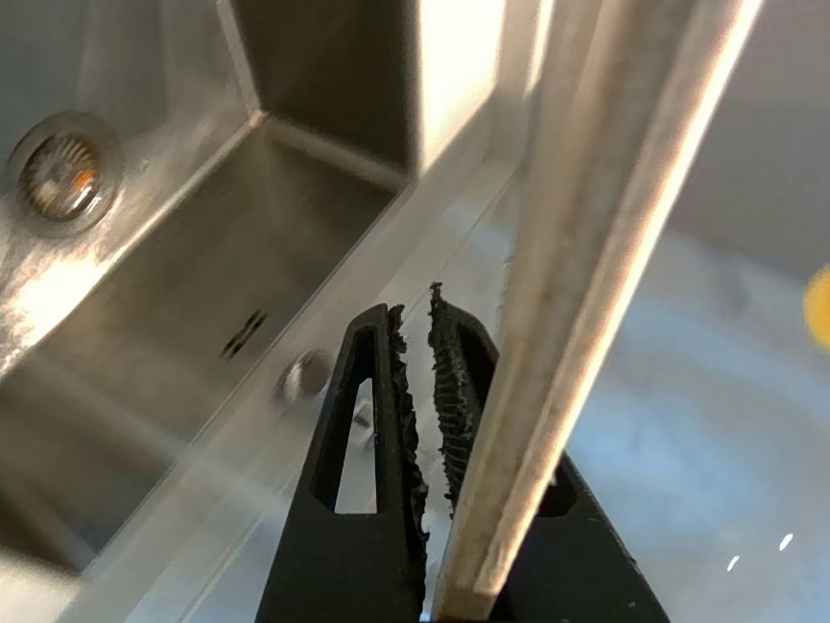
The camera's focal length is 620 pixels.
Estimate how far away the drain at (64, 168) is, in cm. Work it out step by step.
Physical size ~ 11.0 cm
Edges: (52, 115), (79, 231)
Size in pixels = sqrt((79 - 52)**2 + (231 - 115)**2) = 119 px
Depth = focal length * physical size / size in pixels = 620 * 11.0 / 119 = 57.3 cm
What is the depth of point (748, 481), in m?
0.590
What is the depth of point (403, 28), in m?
0.528
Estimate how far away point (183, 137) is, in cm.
64.8
